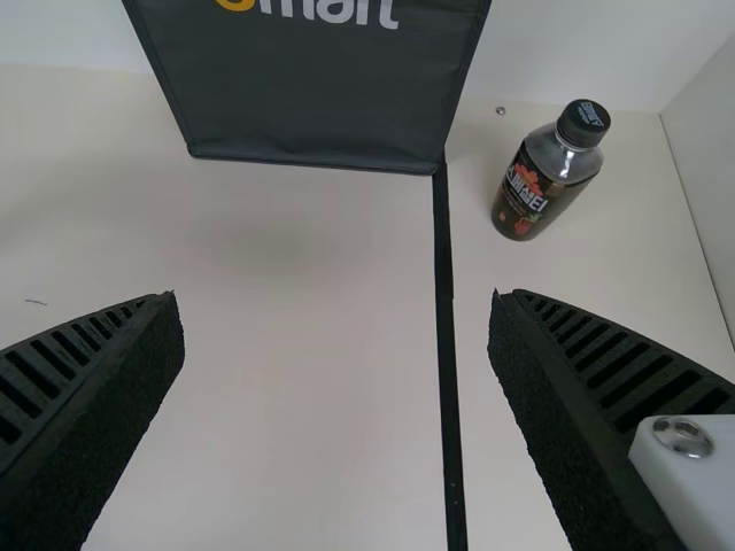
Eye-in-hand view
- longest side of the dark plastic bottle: 16 cm
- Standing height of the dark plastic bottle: 16 cm
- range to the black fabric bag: 43 cm
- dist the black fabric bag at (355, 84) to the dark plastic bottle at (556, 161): 20 cm
